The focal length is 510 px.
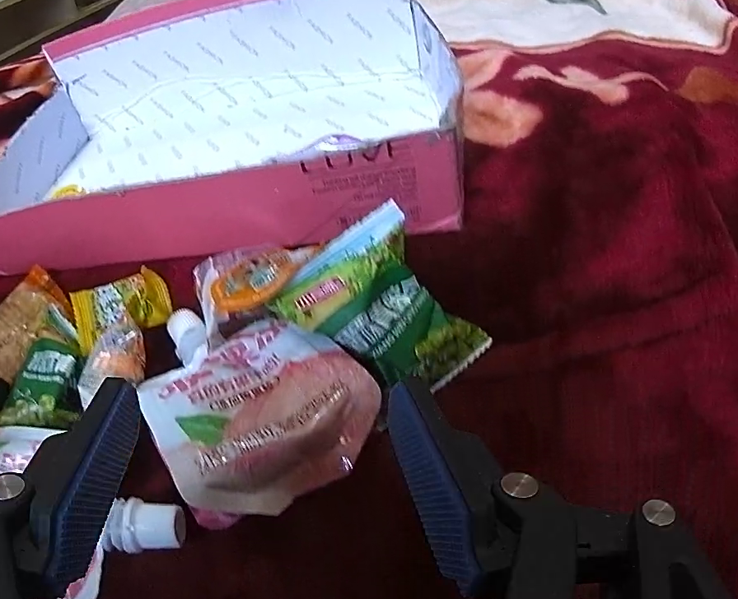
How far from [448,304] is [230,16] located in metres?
0.236

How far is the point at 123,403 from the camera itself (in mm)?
98

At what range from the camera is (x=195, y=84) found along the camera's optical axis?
32.7 cm

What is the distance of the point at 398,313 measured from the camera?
0.170m

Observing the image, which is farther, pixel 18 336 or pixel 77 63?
pixel 77 63

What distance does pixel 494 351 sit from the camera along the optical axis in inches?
7.36

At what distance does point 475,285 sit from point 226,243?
112mm

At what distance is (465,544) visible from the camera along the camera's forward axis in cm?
7.6

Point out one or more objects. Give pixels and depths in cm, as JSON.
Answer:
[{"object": "pink pouch", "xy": [265, 419], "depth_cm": 15.0}]

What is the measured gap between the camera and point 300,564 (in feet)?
0.460

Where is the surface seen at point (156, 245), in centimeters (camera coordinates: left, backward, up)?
(10.0, -22.4, 2.5)

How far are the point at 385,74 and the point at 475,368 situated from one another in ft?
0.757

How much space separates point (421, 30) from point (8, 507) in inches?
12.32

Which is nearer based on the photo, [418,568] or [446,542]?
[446,542]

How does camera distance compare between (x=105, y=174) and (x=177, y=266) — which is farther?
(x=105, y=174)

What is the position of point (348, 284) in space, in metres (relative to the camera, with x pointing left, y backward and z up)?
(0.007, -0.169, 0.005)

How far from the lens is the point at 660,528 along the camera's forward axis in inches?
2.83

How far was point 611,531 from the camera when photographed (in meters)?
0.078
